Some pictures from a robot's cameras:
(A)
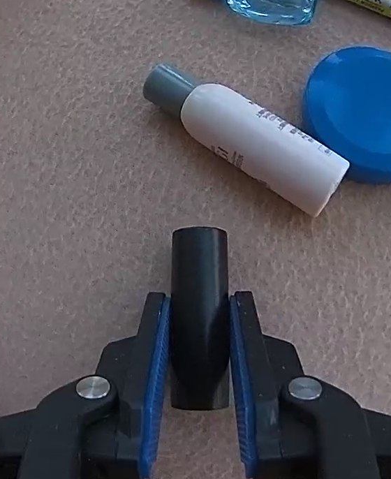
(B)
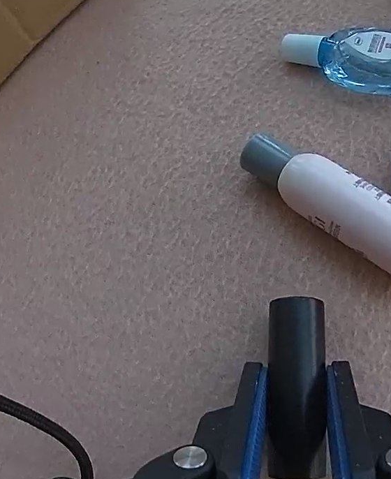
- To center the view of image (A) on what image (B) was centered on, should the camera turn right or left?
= left
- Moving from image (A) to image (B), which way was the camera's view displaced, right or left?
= left
